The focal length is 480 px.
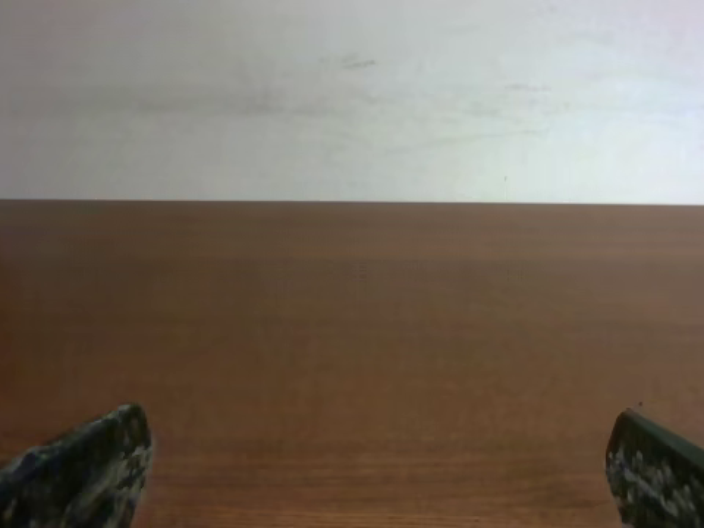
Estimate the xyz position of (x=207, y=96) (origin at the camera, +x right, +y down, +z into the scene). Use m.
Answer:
(-0.171, -0.200, 0.581)

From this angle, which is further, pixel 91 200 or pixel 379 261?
pixel 91 200

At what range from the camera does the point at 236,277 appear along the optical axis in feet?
1.563

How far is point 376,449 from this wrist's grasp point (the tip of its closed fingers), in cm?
21.4

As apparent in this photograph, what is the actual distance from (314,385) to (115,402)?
0.137 meters

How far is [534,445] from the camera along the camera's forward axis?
28.7 centimetres

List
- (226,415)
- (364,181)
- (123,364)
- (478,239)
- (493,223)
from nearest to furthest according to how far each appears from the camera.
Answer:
(226,415) < (123,364) < (478,239) < (493,223) < (364,181)

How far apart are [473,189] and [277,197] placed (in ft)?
0.837

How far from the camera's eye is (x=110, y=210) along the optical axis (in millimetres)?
634

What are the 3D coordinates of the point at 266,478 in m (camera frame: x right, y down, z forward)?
(-0.049, 0.125, 0.280)

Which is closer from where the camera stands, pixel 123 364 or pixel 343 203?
pixel 123 364

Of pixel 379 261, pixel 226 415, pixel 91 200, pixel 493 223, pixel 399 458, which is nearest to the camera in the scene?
pixel 399 458

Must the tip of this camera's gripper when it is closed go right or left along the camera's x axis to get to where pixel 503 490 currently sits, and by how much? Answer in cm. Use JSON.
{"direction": "right", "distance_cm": 8.0}

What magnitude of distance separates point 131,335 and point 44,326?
0.264 ft

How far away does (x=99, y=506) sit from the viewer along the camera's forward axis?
8.2 cm

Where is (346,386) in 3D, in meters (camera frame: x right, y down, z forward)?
(-0.003, 0.087, 0.340)

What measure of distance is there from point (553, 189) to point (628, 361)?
306 millimetres

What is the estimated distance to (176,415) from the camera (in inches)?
12.80

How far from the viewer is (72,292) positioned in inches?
18.31

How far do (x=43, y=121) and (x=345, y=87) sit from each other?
1.249 feet

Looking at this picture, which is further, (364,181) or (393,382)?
(364,181)

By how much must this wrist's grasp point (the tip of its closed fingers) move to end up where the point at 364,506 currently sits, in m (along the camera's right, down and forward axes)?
(0.001, 0.100, 0.166)

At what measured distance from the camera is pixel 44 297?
460mm

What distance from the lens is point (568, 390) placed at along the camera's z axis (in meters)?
0.324

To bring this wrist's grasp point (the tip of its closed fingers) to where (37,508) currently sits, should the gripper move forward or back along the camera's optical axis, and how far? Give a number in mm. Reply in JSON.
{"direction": "back", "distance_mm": 28}

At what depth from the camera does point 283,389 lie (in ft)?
1.119

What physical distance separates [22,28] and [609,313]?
0.691 metres
